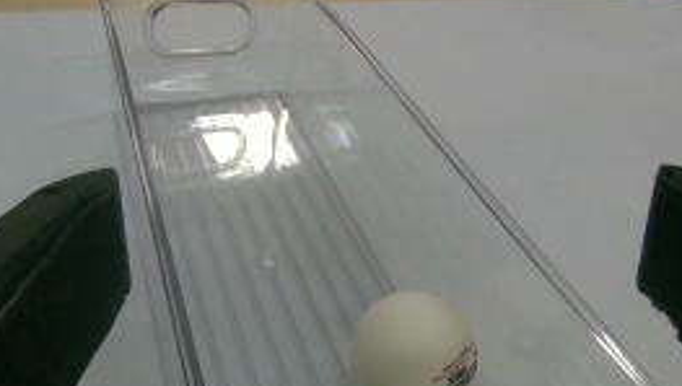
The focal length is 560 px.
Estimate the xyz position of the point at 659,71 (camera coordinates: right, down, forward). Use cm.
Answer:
(25.2, -9.7, 44.4)

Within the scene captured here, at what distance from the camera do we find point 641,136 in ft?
1.200

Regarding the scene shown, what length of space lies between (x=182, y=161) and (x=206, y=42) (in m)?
0.069

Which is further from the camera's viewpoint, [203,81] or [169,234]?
[203,81]

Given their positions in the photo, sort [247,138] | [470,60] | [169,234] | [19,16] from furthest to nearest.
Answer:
[470,60] → [19,16] → [247,138] → [169,234]

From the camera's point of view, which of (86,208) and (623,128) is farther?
(623,128)

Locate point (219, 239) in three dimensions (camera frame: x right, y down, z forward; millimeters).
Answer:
(-52, 20, 243)

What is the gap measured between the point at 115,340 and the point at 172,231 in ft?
0.172

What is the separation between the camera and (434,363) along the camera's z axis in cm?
17.5

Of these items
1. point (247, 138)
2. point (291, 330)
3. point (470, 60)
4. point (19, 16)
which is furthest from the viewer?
point (470, 60)

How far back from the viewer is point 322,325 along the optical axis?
0.726 ft

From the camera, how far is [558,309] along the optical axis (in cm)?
15.5

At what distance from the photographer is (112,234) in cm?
8.3

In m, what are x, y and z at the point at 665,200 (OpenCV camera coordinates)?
(0.049, 0.001, 0.086)

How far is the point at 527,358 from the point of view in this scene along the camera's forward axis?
8.80 inches

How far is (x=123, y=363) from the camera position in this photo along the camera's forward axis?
0.657 feet

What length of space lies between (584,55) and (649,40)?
0.091 meters

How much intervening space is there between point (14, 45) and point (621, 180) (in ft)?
1.194

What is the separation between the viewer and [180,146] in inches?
11.08

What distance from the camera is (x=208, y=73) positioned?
1.027ft

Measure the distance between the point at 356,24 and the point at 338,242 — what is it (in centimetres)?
22.1

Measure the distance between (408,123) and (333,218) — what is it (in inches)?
2.78

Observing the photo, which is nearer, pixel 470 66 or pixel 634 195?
pixel 634 195
